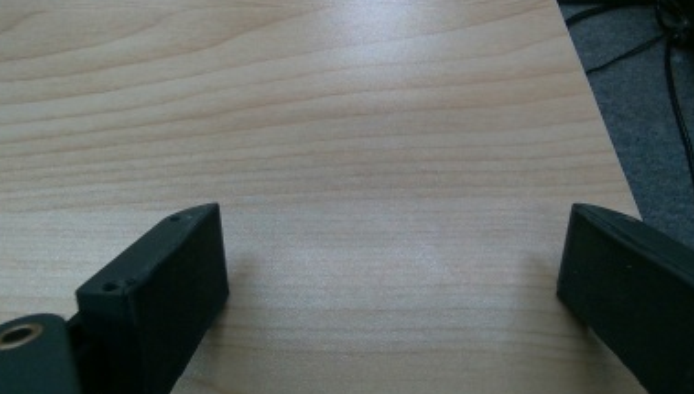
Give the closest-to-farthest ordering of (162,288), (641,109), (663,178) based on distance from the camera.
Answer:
1. (162,288)
2. (663,178)
3. (641,109)

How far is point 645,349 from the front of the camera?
6.5cm

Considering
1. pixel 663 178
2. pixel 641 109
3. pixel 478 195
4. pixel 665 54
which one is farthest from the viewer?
pixel 665 54

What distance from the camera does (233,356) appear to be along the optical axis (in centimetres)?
9.4

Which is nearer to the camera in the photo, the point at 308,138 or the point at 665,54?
the point at 308,138

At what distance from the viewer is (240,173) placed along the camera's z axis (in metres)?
0.118

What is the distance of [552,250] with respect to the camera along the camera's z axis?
0.105 metres

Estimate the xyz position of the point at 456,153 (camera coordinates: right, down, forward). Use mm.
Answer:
(33, -13, 119)

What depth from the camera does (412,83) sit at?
0.436ft

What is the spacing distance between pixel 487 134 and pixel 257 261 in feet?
0.256

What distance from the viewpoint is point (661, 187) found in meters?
0.773

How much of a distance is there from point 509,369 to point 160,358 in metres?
0.074

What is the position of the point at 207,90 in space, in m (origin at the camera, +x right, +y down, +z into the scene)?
(-0.046, -0.035, 0.133)

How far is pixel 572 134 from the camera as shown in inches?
4.79

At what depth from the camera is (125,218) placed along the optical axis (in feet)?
0.366

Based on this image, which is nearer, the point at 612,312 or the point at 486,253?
the point at 612,312

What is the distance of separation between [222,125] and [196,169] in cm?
1.7

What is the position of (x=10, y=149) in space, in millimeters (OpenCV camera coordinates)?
(-102, -14, 124)

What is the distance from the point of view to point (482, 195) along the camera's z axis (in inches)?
4.43

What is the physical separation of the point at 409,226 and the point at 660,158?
0.947m

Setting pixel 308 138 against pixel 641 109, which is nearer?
pixel 308 138

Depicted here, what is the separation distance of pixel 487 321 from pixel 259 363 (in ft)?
0.183

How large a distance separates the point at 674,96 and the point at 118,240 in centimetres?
113.9
